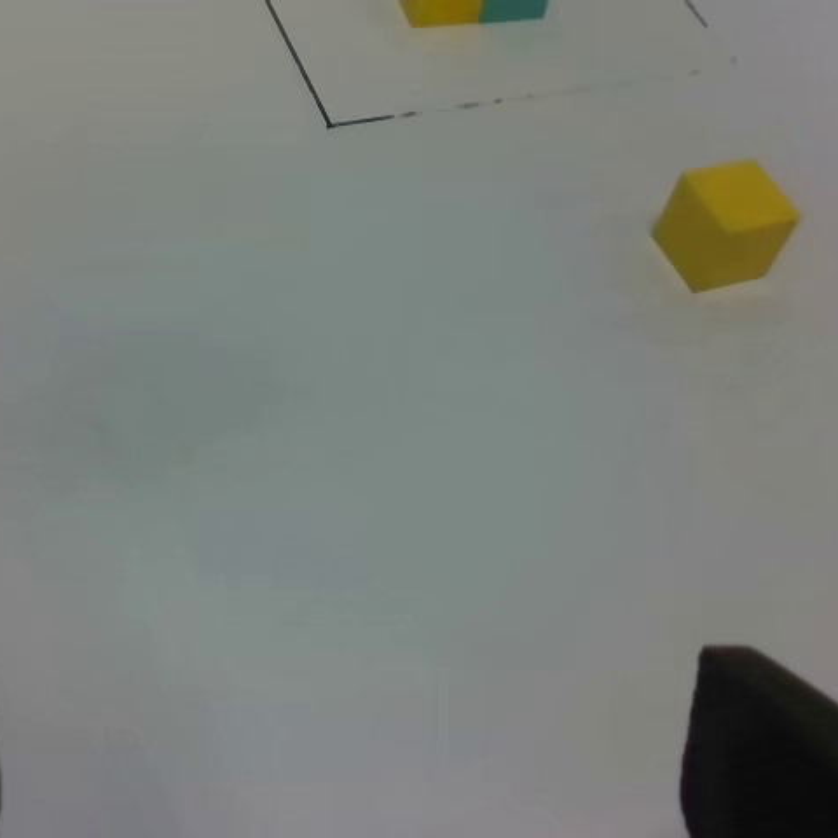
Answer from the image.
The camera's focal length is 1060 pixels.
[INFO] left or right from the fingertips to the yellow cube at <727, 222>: Right.
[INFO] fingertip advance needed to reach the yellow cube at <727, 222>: 13 inches.
